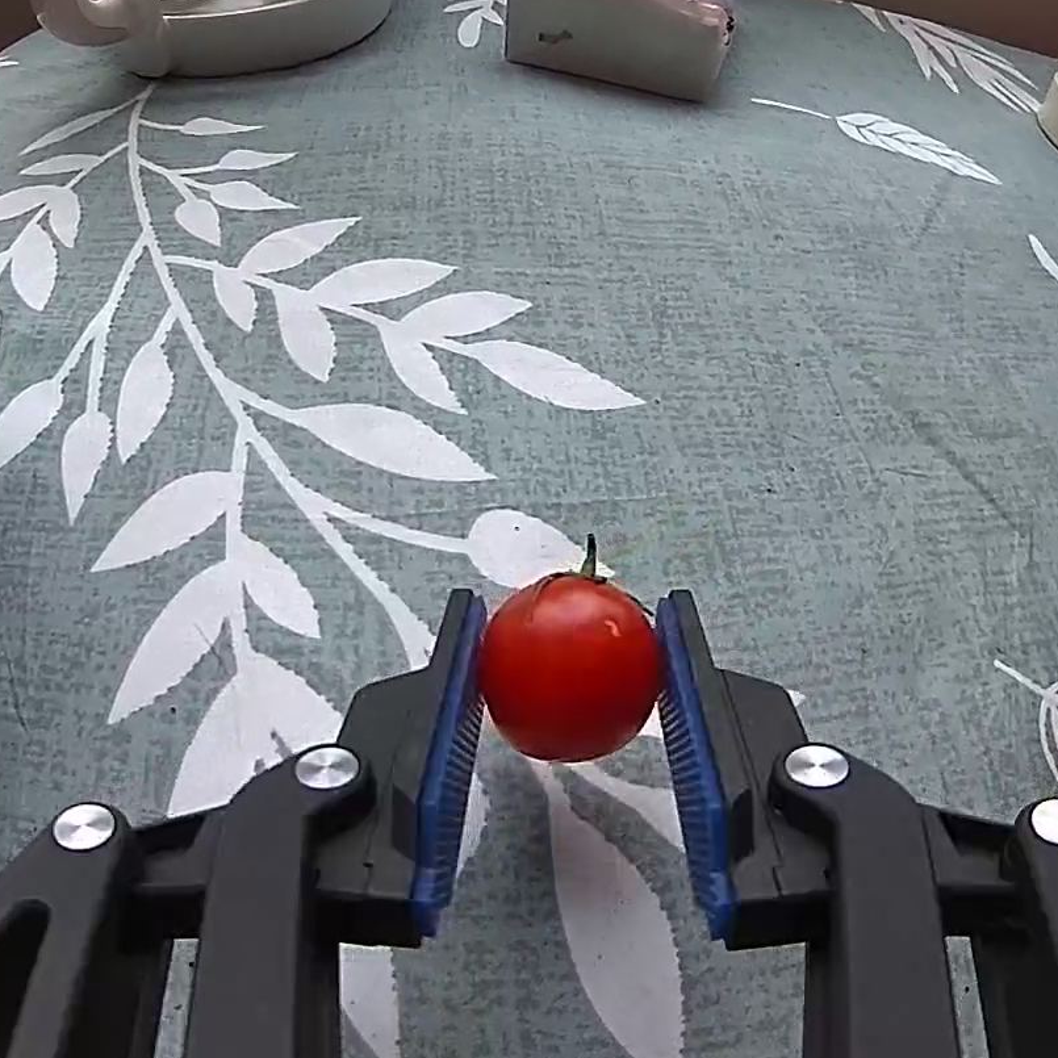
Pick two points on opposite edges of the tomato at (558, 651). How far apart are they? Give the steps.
Physical span ~ 2.7 cm
Opposite edges: (517, 592), (623, 744)
Apparent span = sqrt((623 - 517)**2 + (744 - 592)**2) = 185 px
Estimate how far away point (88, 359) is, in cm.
18.1
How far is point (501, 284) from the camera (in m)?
0.219
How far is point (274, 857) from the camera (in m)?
0.065
